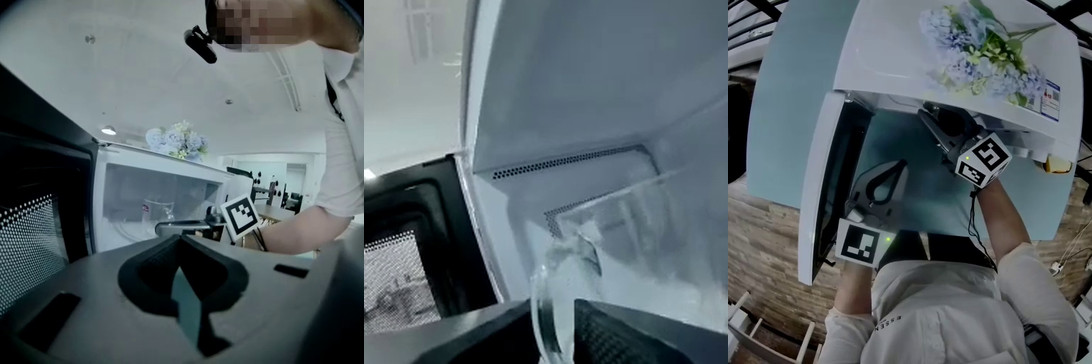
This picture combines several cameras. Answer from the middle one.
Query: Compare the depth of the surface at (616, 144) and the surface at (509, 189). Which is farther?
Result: The surface at (616, 144)
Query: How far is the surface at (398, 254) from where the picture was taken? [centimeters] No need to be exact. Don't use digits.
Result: Twenty centimetres
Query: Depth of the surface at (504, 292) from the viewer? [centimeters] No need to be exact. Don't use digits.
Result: Twenty centimetres
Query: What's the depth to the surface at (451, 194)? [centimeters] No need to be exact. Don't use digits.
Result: Twenty-one centimetres
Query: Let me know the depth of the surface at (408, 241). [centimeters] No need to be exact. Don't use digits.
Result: Twenty centimetres
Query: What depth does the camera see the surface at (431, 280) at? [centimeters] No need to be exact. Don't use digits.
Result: Twenty centimetres
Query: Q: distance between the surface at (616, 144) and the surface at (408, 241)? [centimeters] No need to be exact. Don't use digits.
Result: Twenty-seven centimetres
